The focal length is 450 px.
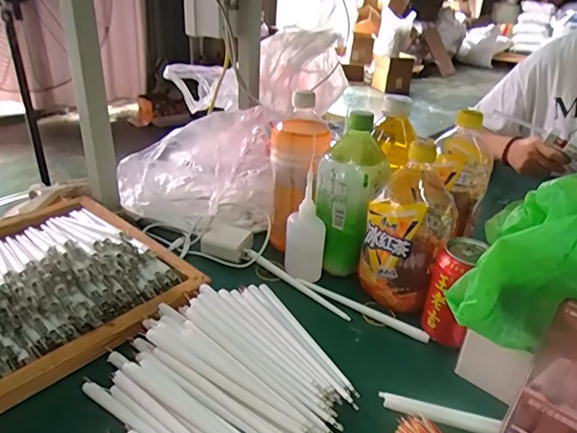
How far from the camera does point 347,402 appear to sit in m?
0.437

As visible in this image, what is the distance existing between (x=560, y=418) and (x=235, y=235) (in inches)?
17.55

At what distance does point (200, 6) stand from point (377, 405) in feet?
2.461

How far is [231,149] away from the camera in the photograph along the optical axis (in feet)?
2.286

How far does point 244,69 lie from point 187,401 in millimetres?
715

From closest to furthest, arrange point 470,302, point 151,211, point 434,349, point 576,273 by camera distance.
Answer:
point 576,273
point 470,302
point 434,349
point 151,211

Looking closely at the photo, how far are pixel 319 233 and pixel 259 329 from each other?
151 millimetres

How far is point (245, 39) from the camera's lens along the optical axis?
0.886 m

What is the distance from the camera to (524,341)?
426 mm

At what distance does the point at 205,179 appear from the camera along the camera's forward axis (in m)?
0.703

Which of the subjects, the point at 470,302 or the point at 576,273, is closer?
the point at 576,273

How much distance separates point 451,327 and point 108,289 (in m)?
0.385

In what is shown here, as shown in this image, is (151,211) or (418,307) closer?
(418,307)

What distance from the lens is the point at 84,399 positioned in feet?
1.402

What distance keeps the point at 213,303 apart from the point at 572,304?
36.6cm

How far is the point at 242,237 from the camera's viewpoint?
0.656 m

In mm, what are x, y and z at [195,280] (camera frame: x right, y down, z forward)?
(-114, 79, 562)

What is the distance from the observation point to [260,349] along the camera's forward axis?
47.2cm

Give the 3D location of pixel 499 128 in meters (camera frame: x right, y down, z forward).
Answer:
(0.509, -0.213, 1.076)

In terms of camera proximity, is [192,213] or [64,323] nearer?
[64,323]

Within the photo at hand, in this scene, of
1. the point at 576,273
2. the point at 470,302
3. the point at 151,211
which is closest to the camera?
the point at 576,273

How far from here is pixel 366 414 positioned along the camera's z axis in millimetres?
430

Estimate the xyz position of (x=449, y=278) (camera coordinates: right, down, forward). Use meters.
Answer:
(0.174, 0.067, 0.480)
